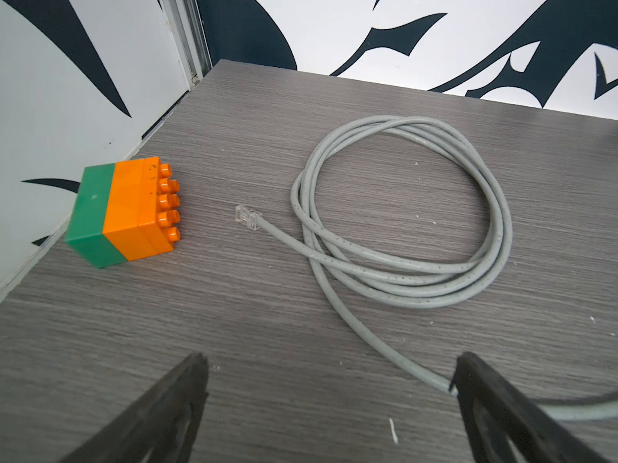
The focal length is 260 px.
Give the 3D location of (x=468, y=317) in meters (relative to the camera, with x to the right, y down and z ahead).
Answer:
(0.110, 0.055, 0.172)

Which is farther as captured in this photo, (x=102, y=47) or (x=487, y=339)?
(x=102, y=47)

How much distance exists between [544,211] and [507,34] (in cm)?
25.1

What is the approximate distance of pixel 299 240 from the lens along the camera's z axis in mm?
208

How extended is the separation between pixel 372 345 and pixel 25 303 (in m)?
0.219

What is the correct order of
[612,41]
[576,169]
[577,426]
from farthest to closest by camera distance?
[612,41] > [576,169] > [577,426]

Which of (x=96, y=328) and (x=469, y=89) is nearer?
(x=96, y=328)

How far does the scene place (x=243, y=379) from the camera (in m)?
0.153

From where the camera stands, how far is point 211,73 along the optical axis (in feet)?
1.215

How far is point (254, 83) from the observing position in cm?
35.7

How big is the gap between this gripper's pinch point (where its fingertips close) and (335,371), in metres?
0.066

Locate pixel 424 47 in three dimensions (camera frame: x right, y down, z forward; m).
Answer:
(0.165, -0.246, 0.349)

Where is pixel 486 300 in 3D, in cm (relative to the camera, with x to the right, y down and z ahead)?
(12.7, 4.6, 17.8)

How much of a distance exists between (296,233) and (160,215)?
0.315 feet

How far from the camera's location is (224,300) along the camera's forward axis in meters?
0.180

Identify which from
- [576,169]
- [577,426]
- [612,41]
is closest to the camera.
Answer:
[577,426]

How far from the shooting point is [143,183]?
0.649 feet

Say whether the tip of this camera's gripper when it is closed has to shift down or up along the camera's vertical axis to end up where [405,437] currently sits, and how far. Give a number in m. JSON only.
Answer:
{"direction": "down", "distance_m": 0.054}

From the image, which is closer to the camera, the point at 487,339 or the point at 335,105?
the point at 487,339

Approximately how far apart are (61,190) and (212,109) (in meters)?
0.166

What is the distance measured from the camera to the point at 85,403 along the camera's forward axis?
0.149 metres

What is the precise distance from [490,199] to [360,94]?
0.726 feet

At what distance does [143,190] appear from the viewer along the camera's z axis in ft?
0.636

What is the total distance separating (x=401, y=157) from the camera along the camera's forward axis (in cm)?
26.9

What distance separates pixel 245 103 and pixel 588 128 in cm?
46.2

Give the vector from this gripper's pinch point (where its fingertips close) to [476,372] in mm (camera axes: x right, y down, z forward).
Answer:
(47, -5, -15)

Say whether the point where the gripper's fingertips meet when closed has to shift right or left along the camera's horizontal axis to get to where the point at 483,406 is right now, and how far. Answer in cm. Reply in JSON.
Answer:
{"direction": "right", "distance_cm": 4.6}
